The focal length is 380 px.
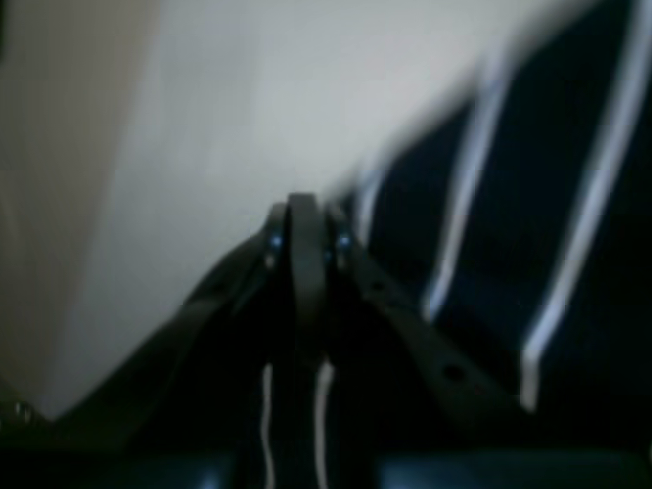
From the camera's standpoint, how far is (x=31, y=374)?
29.8 centimetres

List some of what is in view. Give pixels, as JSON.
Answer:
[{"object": "white table", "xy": [197, 131]}]

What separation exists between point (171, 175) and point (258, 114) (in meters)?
0.065

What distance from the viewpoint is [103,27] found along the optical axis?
0.245 meters

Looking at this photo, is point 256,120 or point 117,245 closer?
point 256,120

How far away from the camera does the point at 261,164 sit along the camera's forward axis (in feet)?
0.499

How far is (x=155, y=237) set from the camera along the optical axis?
198mm

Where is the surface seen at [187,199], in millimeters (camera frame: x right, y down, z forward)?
(-67, -22, 181)

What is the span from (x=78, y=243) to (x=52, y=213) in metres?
0.056

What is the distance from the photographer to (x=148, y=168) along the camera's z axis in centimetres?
20.3

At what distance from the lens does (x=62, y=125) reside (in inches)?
11.08

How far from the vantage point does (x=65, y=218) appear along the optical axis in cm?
27.2

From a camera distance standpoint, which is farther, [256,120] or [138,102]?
[138,102]

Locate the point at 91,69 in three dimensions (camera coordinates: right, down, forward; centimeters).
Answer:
(-16.2, -12.1, 25.4)

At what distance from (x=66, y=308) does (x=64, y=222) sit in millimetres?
64

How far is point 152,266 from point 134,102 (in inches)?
3.86

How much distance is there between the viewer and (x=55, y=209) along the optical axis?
0.285 metres
